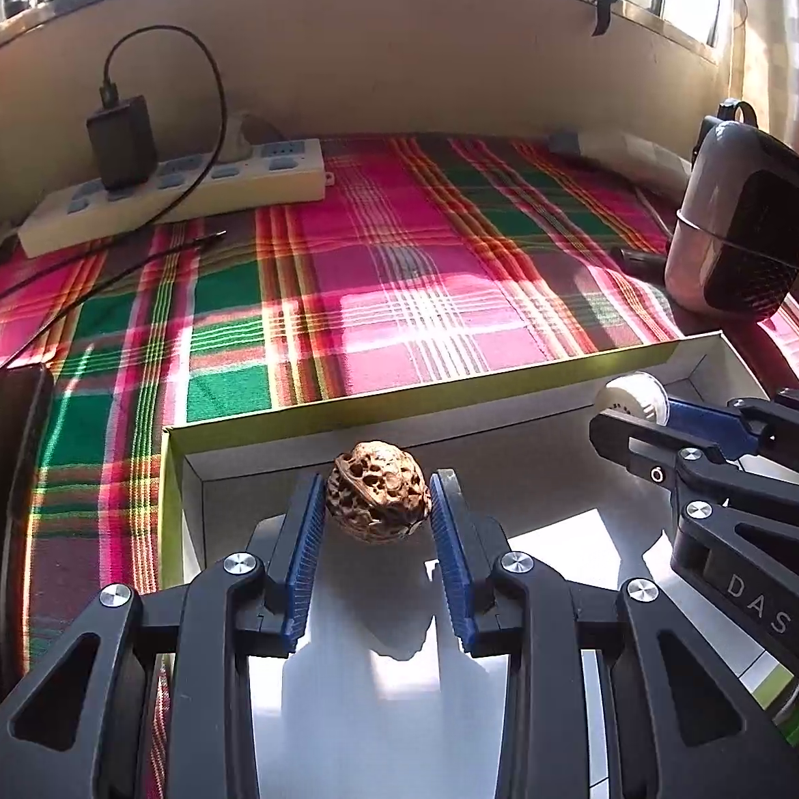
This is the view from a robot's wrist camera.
**I'd like to know which is nearer the camera: the wrinkled brown walnut at (377,495) or the white power strip at (279,171).**
the wrinkled brown walnut

**How wide does the hand have to open to take the wrinkled brown walnut at (377,495)? Answer in centimeters. No need to be exact.**
3 centimetres

